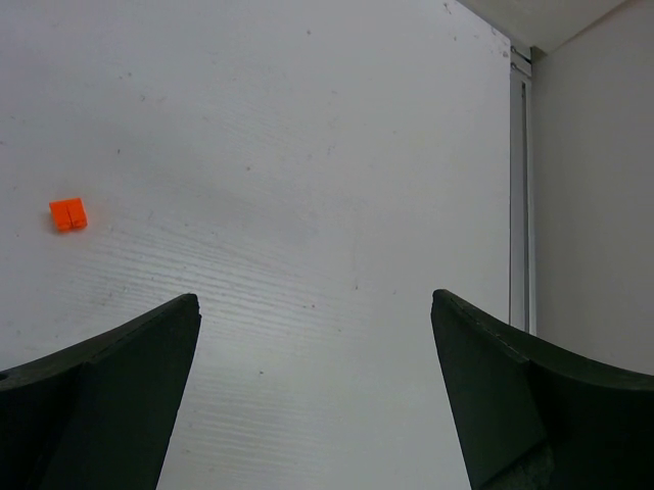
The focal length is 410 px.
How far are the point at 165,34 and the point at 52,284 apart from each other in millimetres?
194

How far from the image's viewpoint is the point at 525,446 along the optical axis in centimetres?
7.8

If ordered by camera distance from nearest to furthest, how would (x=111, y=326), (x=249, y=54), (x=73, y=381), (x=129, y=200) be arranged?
(x=73, y=381) < (x=111, y=326) < (x=129, y=200) < (x=249, y=54)

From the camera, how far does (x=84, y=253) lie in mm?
238

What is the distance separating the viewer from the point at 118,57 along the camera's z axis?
0.274 m

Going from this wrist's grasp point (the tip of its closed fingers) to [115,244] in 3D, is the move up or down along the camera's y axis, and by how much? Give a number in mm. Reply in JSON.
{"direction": "up", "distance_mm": 21}

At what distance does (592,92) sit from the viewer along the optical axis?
0.493 meters

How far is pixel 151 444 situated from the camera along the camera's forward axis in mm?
109

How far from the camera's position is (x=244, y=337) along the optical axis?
0.271 m

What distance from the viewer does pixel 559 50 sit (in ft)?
1.833

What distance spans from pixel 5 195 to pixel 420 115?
345 millimetres

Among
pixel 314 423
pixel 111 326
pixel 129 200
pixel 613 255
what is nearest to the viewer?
pixel 111 326

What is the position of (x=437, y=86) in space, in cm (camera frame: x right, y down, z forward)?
(11.7, -17.4, 43.2)

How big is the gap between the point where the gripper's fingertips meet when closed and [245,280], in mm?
141

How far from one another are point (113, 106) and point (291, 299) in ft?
0.581

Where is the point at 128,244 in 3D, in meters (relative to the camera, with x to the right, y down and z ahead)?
(-0.125, -0.002, 0.250)

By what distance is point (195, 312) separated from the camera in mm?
146

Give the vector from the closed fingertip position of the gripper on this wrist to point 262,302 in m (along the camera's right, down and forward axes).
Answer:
(-0.041, 0.019, 0.133)

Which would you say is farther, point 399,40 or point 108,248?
point 399,40

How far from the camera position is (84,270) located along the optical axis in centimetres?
23.6

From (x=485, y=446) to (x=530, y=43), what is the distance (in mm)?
627

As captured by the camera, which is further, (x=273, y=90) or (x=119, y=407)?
(x=273, y=90)

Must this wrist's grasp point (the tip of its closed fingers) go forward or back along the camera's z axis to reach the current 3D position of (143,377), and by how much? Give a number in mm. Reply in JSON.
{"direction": "back", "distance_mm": 45}

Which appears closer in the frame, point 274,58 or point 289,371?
point 289,371

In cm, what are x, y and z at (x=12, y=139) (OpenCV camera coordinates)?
(-18.5, -6.4, 23.4)

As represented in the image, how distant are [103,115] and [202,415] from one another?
203mm

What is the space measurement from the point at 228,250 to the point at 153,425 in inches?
6.99
